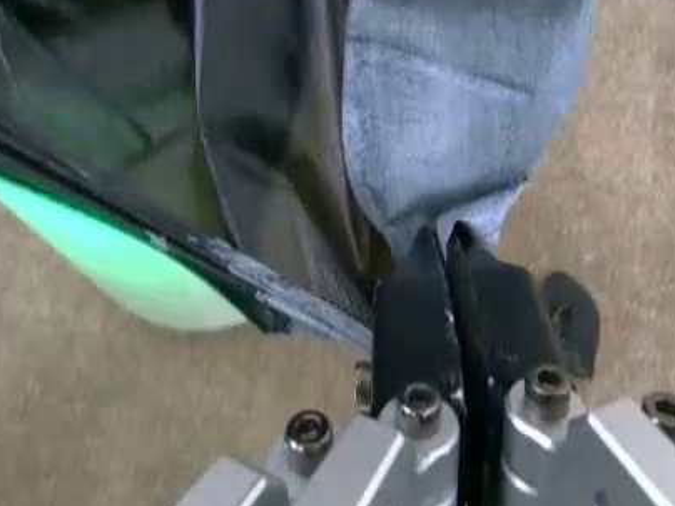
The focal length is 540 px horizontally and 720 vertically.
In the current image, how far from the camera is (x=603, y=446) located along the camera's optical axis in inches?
2.80

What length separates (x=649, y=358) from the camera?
1.324ft

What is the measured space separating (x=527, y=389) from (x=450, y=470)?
0.016 meters

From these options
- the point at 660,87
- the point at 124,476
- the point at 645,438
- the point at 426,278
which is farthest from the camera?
the point at 660,87

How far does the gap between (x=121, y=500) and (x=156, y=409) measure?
46mm

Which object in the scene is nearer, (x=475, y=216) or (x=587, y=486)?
(x=587, y=486)

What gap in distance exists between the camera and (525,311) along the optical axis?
0.105 m

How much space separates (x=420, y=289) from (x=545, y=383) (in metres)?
0.034

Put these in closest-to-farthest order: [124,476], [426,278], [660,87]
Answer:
1. [426,278]
2. [124,476]
3. [660,87]

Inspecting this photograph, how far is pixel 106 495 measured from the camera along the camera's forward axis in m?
0.356

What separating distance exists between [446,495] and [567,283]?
36.6 centimetres

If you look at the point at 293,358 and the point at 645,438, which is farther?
the point at 293,358

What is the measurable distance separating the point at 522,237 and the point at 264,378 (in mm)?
216

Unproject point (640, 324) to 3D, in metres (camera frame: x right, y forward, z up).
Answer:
(0.241, 0.411, -0.043)

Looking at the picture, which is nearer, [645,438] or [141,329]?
[645,438]

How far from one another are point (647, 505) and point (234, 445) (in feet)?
1.079

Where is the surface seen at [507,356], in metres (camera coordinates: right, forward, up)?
(0.031, 0.096, -0.014)

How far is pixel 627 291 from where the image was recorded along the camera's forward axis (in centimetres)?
41.8

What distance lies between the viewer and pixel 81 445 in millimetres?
363

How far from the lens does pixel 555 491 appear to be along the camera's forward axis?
82 millimetres

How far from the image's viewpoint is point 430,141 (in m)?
0.130

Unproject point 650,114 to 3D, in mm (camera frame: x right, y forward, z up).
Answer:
(281, 463, 94)

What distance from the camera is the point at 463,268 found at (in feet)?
0.391
